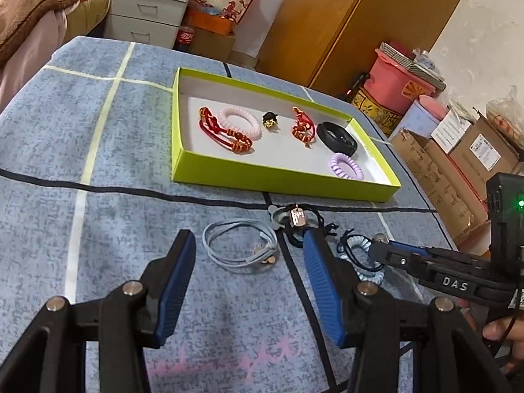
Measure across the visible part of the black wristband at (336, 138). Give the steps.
True span ~ 6.3 cm
Opposite edges: (320, 124), (353, 154)
Span in pixels = sqrt((353 - 320)**2 + (154 - 124)**2) = 45 px
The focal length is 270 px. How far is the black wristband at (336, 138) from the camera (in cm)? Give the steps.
Distance from the camera = focal length * true span / span in pixels = 270 * 6.3 / 45 = 37.8 cm
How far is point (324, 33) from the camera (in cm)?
111.0
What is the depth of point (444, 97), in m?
1.04
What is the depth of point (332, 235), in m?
0.24
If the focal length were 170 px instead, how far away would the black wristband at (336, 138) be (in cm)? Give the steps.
Distance from the camera = focal length * true span / span in pixels = 170 * 6.3 / 45 = 23.8 cm
